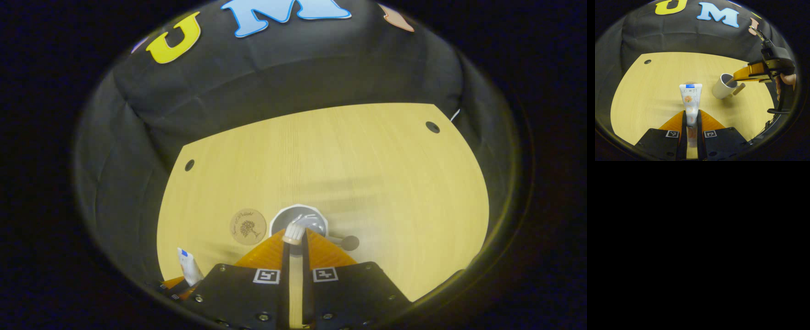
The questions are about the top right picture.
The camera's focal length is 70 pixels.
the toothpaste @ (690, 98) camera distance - 0.12 metres
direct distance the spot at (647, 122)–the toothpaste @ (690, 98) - 0.27 metres
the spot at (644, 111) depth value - 0.21 metres
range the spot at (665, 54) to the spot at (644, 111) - 0.54 metres
